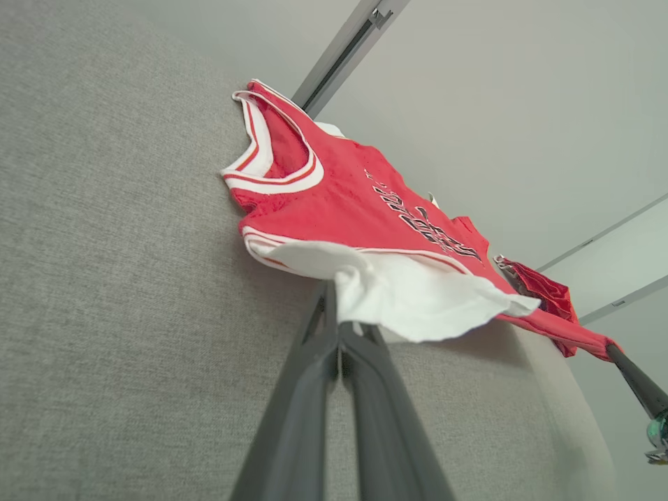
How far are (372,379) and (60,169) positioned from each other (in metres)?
0.188

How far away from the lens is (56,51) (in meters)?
0.217

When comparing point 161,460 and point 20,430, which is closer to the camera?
point 20,430

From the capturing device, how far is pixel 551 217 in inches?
40.82

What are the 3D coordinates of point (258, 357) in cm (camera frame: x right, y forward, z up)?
(-4.1, 18.5, -5.8)

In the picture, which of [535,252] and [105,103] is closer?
[105,103]

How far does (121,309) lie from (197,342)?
0.037 metres

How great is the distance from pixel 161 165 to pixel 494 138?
0.818m

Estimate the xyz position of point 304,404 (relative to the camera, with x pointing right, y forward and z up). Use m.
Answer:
(-0.006, 0.064, -0.029)

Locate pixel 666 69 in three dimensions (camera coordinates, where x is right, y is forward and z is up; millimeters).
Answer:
(742, 711, 408)

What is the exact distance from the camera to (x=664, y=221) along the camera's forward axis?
102.7 cm

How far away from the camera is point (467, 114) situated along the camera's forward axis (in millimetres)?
774

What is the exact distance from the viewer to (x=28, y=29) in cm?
21.4

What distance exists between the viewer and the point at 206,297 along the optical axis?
183mm

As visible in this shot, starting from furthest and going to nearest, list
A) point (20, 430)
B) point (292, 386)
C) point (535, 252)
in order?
point (535, 252)
point (20, 430)
point (292, 386)

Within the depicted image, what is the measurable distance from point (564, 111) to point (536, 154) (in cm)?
11.5

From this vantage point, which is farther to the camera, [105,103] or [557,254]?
[557,254]

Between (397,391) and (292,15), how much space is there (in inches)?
28.12

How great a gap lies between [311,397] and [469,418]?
273 millimetres

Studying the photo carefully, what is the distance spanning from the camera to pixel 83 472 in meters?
0.118

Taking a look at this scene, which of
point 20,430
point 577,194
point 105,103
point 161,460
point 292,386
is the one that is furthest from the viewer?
point 577,194

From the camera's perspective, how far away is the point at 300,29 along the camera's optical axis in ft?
2.083

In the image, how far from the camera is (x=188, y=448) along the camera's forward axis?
143 millimetres
